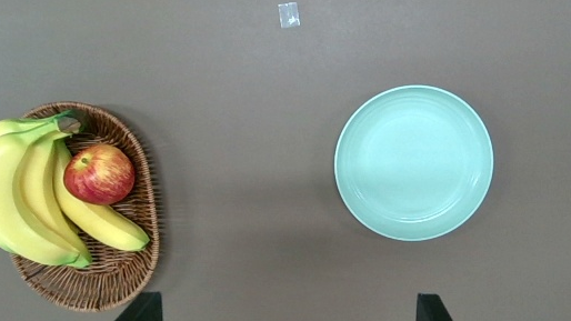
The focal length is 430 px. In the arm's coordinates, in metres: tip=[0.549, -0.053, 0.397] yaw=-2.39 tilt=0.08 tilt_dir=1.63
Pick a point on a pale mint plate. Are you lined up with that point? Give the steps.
Pale mint plate: at (414, 160)
Where the gripper would land: (325, 143)
Offset right in the picture ≈ 0.115 m
Offset up in the picture ≈ -0.023 m
Picture right, in the arm's axes = (cos(yaw), sin(yaw)) = (cos(-2.39), sin(-2.39)) = (-0.731, -0.683)
Picture up, in the arm's axes = (-sin(yaw), cos(yaw)) = (0.683, -0.731)
Move = offset right · picture right + offset up · picture up = 0.115 · (-0.731, -0.683) + (-0.023) · (0.683, -0.731) = (-0.100, -0.062) m
Target = tip + move = (0.549, -0.053) + (-0.100, -0.062) = (0.449, -0.115) m
Distance to move = √((-0.100)² + (-0.062)²) = 0.118 m
Lined up (within 0.02 m)? 0.118 ≥ 0.02, so no
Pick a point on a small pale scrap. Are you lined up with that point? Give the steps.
Small pale scrap: at (288, 10)
Where the gripper would land: (325, 143)
Offset right in the picture ≈ -0.045 m
Offset up in the picture ≈ 0.169 m
Picture right, in the arm's axes = (cos(yaw), sin(yaw)) = (cos(-2.39), sin(-2.39)) = (-0.731, -0.683)
Picture up, in the arm's axes = (-sin(yaw), cos(yaw)) = (0.683, -0.731)
Move = offset right · picture right + offset up · picture up = -0.045 · (-0.731, -0.683) + 0.169 · (0.683, -0.731) = (0.148, -0.093) m
Target = tip + move = (0.549, -0.053) + (0.148, -0.093) = (0.697, -0.146) m
Distance to move = √(0.148² + (-0.093)²) = 0.175 m
Lined up (within 0.02 m)? 0.175 ≥ 0.02, so no
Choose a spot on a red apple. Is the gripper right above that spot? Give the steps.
Red apple: at (98, 173)
Where the gripper would land: (325, 143)
Offset right in the picture ≈ -0.268 m
Offset up in the picture ≈ -0.023 m
Picture right, in the arm's axes = (cos(yaw), sin(yaw)) = (cos(-2.39), sin(-2.39)) = (-0.731, -0.683)
Picture up, in the arm's axes = (-sin(yaw), cos(yaw)) = (0.683, -0.731)
Move = offset right · picture right + offset up · picture up = -0.268 · (-0.731, -0.683) + (-0.023) · (0.683, -0.731) = (0.180, 0.200) m
Target = tip + move = (0.549, -0.053) + (0.180, 0.200) = (0.729, 0.147) m
Distance to move = √(0.180² + 0.200²) = 0.269 m
Lined up (within 0.02 m)? 0.269 ≥ 0.02, so no
